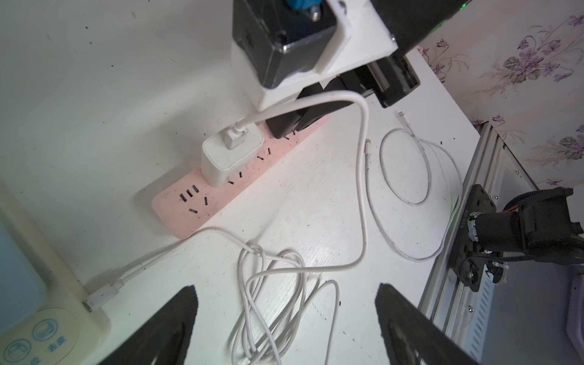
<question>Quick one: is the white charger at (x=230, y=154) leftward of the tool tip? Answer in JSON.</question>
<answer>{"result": true}</answer>
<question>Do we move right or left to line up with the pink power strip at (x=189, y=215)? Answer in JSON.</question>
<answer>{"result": "left"}</answer>
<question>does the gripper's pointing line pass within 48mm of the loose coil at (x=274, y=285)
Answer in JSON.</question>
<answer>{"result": false}</answer>
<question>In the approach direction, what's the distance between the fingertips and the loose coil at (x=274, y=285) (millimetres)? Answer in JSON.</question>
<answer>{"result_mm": 91}</answer>
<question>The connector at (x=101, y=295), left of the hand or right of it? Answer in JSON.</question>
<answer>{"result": "left"}</answer>
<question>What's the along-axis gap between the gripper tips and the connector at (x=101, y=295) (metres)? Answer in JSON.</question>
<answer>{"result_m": 0.041}</answer>
